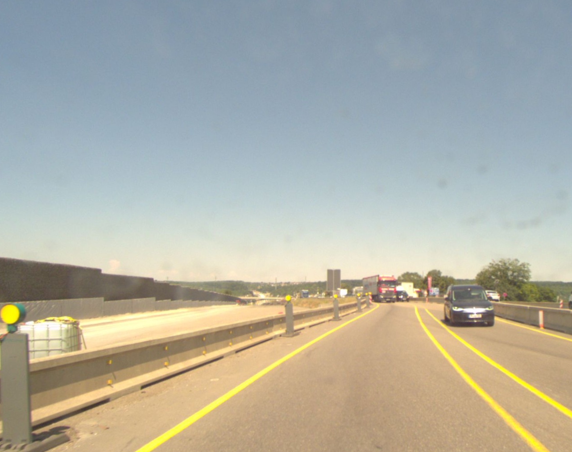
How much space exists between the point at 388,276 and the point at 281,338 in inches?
1744

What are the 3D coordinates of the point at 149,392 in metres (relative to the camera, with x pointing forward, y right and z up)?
(7.16, -2.30, -2.89)

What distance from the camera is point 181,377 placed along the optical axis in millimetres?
7971

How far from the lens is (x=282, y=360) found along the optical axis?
993 centimetres

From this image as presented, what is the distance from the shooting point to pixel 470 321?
18.4 metres

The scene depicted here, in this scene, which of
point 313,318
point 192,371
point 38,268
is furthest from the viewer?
point 38,268

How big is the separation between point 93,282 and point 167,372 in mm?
40150

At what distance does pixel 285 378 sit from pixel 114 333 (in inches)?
665

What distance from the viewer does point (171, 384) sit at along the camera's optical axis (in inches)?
305

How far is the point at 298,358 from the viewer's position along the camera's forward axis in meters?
10.1

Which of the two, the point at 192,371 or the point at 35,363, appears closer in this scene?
the point at 192,371

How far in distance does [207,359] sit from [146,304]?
179ft

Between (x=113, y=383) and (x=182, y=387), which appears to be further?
(x=182, y=387)

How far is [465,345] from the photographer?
1089 centimetres

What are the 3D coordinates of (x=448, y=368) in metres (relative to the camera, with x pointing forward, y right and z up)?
(7.79, 3.44, -2.95)

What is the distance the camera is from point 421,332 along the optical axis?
585 inches

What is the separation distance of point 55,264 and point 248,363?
106ft

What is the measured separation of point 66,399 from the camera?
555 cm

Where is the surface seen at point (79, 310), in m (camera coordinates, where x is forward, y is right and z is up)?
(40.13, -18.35, -7.94)

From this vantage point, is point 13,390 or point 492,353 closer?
point 13,390

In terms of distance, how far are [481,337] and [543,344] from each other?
2248 mm

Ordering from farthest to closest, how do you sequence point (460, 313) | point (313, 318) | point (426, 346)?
point (313, 318) > point (460, 313) > point (426, 346)

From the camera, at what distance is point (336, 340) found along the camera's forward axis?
44.0 feet
